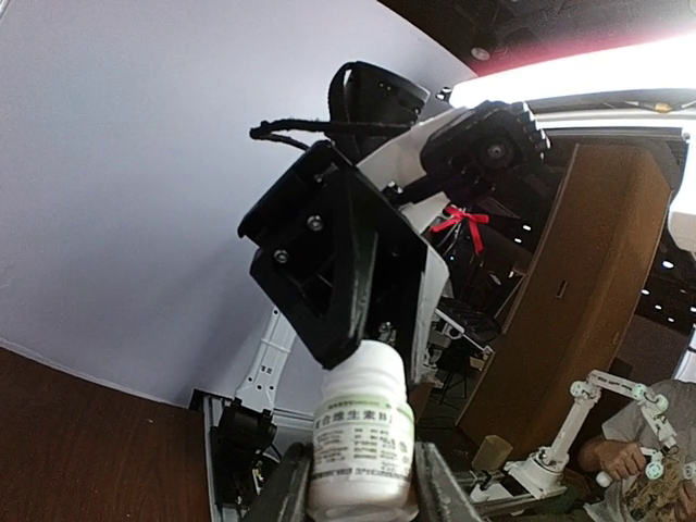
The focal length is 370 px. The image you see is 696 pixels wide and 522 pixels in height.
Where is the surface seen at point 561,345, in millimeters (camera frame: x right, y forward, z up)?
(1481, 2348, -528)

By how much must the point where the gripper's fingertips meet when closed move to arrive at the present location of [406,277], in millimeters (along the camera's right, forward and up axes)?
(20, 68, 51)

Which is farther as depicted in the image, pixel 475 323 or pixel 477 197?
pixel 475 323

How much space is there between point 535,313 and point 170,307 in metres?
2.681

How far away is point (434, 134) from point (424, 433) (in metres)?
2.836

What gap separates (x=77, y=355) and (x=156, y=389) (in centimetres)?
18.9

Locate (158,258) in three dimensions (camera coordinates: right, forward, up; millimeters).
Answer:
(-379, 626, 27)

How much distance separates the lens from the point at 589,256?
2.363 meters

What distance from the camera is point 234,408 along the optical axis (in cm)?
49.4

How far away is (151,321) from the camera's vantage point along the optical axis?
25.49 inches

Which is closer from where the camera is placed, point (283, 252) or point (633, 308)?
point (283, 252)

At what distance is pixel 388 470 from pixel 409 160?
0.441 feet

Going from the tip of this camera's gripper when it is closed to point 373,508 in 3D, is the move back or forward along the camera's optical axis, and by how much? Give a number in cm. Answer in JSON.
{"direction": "back", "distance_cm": 2.2}

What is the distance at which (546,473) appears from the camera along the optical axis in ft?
2.510

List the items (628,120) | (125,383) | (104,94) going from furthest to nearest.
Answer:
(125,383), (104,94), (628,120)

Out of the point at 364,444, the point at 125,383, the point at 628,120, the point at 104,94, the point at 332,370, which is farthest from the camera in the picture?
the point at 125,383

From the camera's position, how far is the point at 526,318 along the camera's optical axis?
8.898 ft

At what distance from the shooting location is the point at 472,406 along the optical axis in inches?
113.20

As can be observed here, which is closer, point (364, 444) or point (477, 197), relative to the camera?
point (364, 444)

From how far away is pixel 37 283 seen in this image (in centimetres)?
53.5

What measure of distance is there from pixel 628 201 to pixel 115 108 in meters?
2.952

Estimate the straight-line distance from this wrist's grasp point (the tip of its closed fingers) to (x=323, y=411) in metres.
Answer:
0.019

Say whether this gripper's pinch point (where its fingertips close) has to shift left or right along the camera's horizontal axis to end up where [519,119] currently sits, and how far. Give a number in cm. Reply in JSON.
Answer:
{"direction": "right", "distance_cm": 6.3}

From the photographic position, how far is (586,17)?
154.8cm

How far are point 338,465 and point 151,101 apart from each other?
70.1 cm

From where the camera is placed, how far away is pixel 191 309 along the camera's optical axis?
674 millimetres

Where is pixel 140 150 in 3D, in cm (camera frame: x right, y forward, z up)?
(-39.7, 56.6, 22.3)
